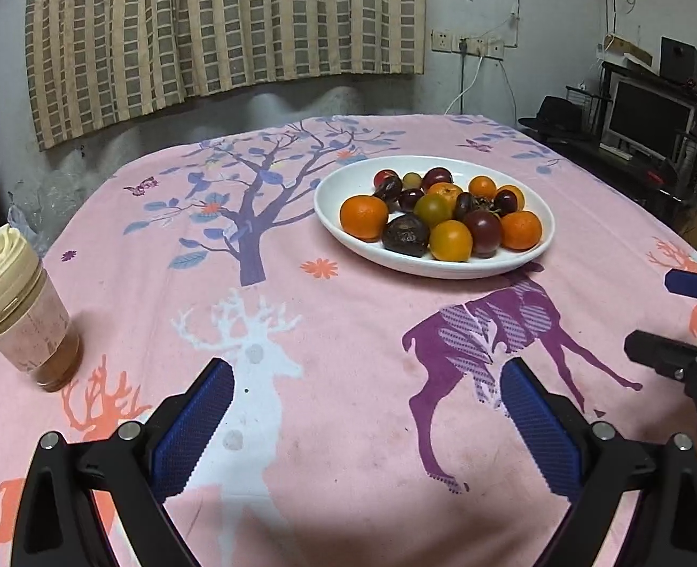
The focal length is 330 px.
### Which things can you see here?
A dish of fruit, a pink patterned cloth, a jar-like container, black and blue gripper fingers, a curtain, wall sockets and a monitor.

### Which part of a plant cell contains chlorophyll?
The chloroplast

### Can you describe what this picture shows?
Robot gripper fingers reach in over a table with a printed cloth, where a white dish holds assorted fruit and a jar-like container stands at the left edge.

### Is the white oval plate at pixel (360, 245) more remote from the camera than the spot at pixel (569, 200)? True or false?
false

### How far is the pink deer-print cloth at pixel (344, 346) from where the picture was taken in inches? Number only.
8.8

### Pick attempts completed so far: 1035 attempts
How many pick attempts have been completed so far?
1035 pick attempts have been completed so far.

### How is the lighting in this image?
Fairly even, with soft shadows

